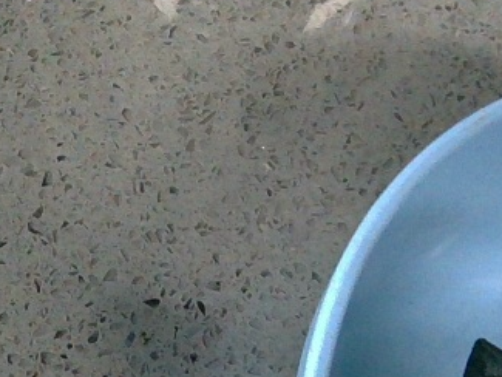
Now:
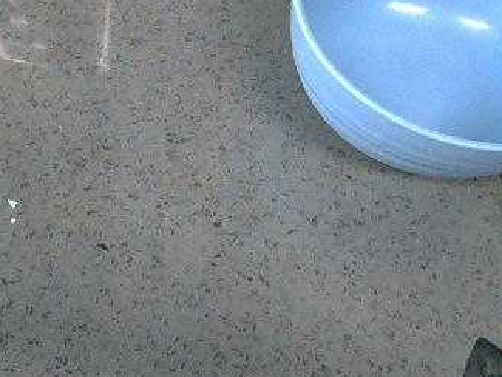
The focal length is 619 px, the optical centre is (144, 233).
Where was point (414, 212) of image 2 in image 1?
out of view
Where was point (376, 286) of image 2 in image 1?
out of view
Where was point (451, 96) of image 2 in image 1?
out of view
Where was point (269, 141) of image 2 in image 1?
out of view
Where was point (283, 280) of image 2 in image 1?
out of view
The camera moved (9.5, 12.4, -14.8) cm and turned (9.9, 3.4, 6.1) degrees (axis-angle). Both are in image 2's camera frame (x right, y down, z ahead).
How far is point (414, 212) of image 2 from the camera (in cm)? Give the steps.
Same point in image 1: out of view, so can't triangulate
Depth by eye ≈ 25.9 cm
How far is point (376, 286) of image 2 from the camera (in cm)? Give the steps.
Same point in image 1: out of view, so can't triangulate
Depth by eye ≈ 24.2 cm
